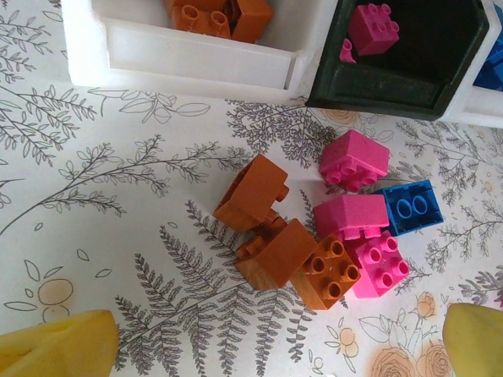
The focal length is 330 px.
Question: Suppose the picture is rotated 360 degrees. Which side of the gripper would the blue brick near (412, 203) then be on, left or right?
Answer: Right.

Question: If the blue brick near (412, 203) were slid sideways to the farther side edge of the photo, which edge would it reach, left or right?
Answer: Left.

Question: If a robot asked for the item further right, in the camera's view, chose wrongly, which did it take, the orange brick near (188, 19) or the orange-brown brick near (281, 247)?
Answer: The orange brick.

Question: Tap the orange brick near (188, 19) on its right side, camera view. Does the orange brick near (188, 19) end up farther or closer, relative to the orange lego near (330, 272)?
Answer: Farther.

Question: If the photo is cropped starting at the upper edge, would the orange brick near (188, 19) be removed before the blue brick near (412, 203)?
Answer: Yes.

